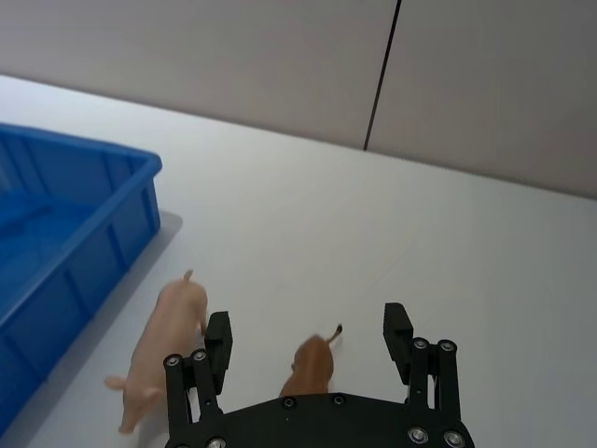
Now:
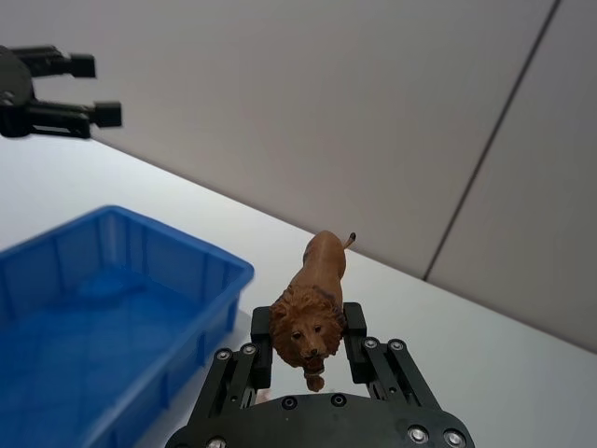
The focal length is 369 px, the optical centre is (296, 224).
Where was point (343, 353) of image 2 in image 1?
[282, 231]
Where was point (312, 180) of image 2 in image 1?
[224, 63]
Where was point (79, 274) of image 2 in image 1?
out of view
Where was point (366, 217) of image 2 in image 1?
[291, 93]
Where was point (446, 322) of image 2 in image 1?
[388, 185]
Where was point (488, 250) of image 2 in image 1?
[422, 102]
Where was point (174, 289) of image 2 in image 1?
[85, 204]
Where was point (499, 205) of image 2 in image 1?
[426, 47]
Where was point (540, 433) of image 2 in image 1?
[482, 263]
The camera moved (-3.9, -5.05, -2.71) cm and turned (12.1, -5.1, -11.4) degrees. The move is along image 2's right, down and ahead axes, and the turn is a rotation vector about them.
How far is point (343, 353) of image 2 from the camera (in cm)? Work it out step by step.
Same point in image 1: (282, 231)
Lens distortion: small
Corrected for the turn = (282, 231) rotated by (-12.1, 5.1, 11.4) degrees = (306, 310)
Parallax in y = 310 − 353 = -43 px
Pixels from centre = 310 − 224 = 86 px
Depth = (focal length × move down − pixels from centre × move ahead) / parallax = (369 × (-5.05) − 86 × (-2.71)) / (-43) = (-1863.45 − (-233.06)) / (-43) = -1630.39 / (-43) = 37.9 cm
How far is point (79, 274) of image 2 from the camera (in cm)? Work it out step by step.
Same point in image 1: out of view, so can't triangulate
Depth ≈ 36.9 cm
